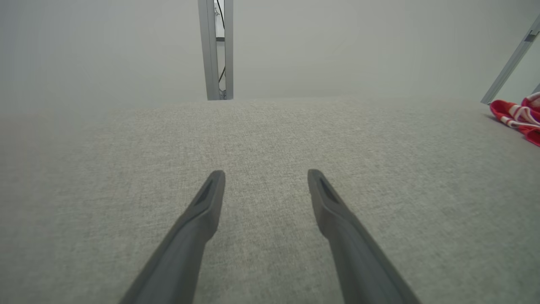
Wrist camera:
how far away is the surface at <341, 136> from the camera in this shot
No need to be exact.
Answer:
about 0.20 meters
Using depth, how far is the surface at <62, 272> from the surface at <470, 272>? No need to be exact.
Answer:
about 0.20 meters
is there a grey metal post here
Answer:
yep
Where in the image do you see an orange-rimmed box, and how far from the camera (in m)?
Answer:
no orange-rimmed box in this image
